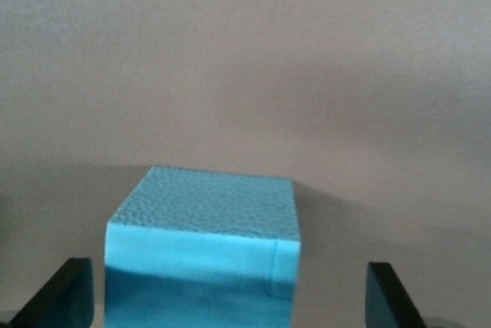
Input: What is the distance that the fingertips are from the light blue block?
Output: 3.5 cm.
